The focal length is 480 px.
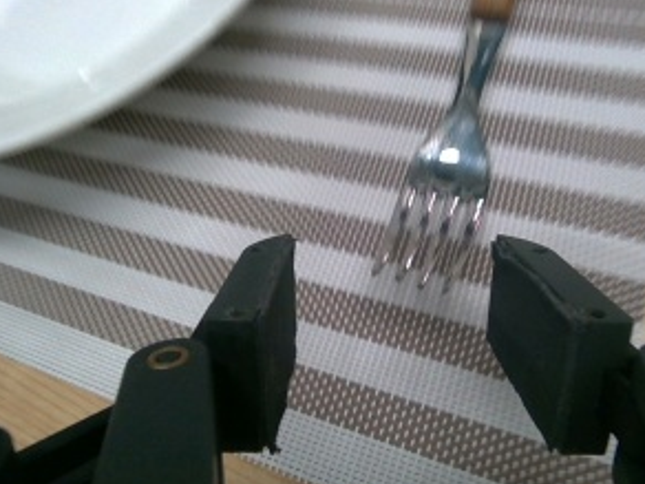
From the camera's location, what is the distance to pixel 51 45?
0.20 metres

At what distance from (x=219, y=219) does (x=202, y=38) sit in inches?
2.10

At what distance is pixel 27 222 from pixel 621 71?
8.00 inches

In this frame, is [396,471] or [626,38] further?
[626,38]

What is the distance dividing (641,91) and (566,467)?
11.2cm

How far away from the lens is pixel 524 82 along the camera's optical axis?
151 mm

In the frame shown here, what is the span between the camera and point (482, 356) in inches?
4.67

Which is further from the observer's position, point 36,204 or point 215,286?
point 36,204

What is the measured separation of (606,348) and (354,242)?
8.2 centimetres

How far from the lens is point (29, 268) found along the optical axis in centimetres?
16.3

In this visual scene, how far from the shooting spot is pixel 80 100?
0.14 metres

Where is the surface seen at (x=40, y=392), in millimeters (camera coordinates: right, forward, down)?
(-82, 143, 44)

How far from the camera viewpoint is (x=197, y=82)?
18.3 centimetres

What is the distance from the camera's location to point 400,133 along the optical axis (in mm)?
153

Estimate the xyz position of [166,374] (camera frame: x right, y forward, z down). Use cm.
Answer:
(-2.1, 6.6, 1.8)

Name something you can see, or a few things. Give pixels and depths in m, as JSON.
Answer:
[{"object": "fork", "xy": [442, 175], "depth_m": 0.142}, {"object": "striped placemat", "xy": [573, 116], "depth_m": 0.142}]

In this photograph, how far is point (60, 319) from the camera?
0.498 feet

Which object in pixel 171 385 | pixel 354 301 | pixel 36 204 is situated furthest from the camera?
pixel 36 204
